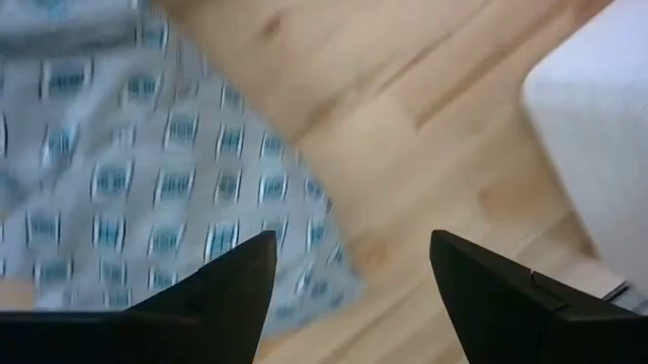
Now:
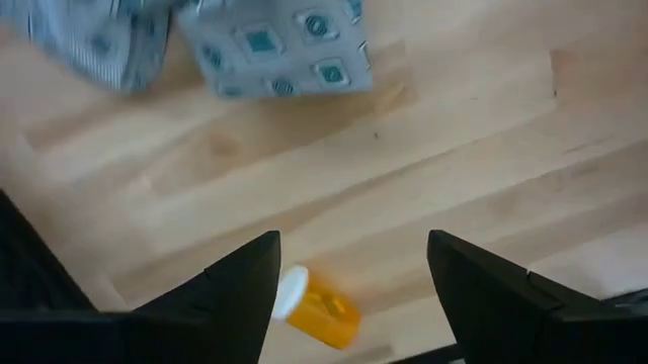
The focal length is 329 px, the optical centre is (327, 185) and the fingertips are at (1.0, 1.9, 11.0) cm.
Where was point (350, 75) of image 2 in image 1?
[339, 289]
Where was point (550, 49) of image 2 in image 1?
[474, 193]
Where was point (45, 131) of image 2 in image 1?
out of view
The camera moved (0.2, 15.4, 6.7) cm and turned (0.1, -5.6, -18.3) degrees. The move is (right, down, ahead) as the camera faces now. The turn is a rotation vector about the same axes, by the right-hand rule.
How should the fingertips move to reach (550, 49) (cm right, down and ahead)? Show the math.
Same point in image 1: (474, 193)
Lens distortion: small
With the camera's turn undone = (474, 193) rotated by (-0.1, 5.6, 18.3) degrees = (503, 247)
Shift in y = 247 - 49 = 198 px
Pixels from centre = 247 - 185 = 62 px
Depth = (focal length × move down - pixels from centre × move ahead) / shift = (329 × 15.4 - 62 × 6.7) / 198 = (5066.6 - 415.4) / 198 = 4651.2 / 198 = 23.5 cm
Right of the camera ≈ 16.2 cm
Down from the camera ≈ -9.9 cm
Offset = (right, down, depth) - fingertips = (16.2, -9.9, 23.5) - (1.0, 1.9, 11.0) = (15.2, -11.8, 12.5) cm
Would closing now pinch that exact spot? no
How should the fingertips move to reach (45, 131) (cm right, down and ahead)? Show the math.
Same point in image 1: out of view, so can't triangulate
Estimated depth ≈ 24.6 cm
Right of the camera ≈ -21.4 cm
Down from the camera ≈ -4.0 cm
Offset = (right, down, depth) - fingertips = (-21.4, -4.0, 24.6) - (1.0, 1.9, 11.0) = (-22.4, -5.9, 13.6) cm
Would closing now pinch that exact spot? no
